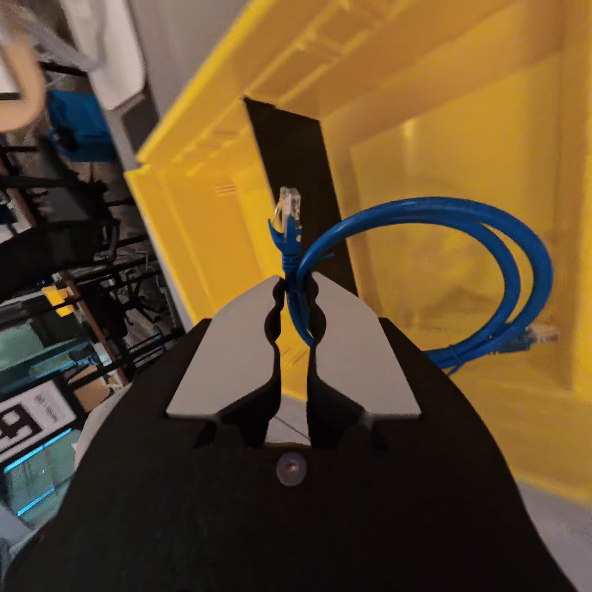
Question: Compare the depth of the surface at (x=266, y=138) and the surface at (x=457, y=318). Which is farther? Answer in a sentence.
Answer: Of the surface at (x=266, y=138) and the surface at (x=457, y=318), the more remote from the camera is the surface at (x=457, y=318).

Question: Order the surface at (x=129, y=296) and the surface at (x=87, y=41) by distance to the camera: which is closest? Answer in a sentence.
Answer: Measured from the camera, the closer of the surface at (x=129, y=296) and the surface at (x=87, y=41) is the surface at (x=87, y=41).

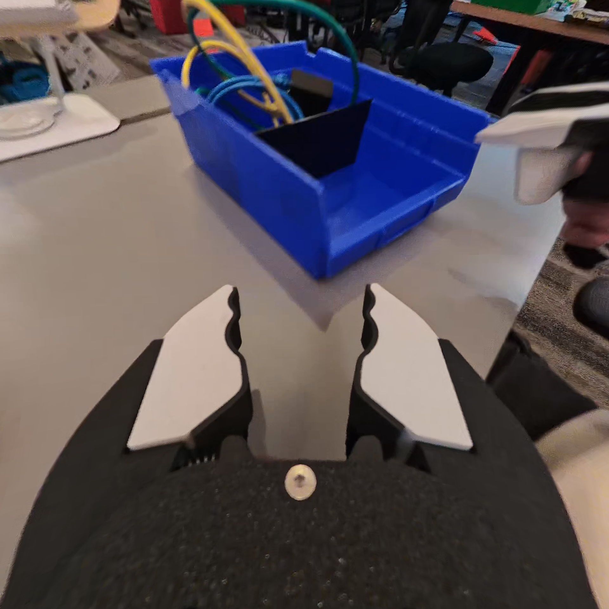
Question: Compare the depth of the surface at (x=30, y=296) and the surface at (x=199, y=308). Which is farther? Answer in a sentence.
Answer: Of the surface at (x=30, y=296) and the surface at (x=199, y=308), the more remote from the camera is the surface at (x=30, y=296).

Question: Order the surface at (x=176, y=47) and the surface at (x=226, y=6) by distance to the camera: which is closest? Answer in a sentence.
Answer: Measured from the camera, the closer of the surface at (x=176, y=47) and the surface at (x=226, y=6) is the surface at (x=176, y=47).

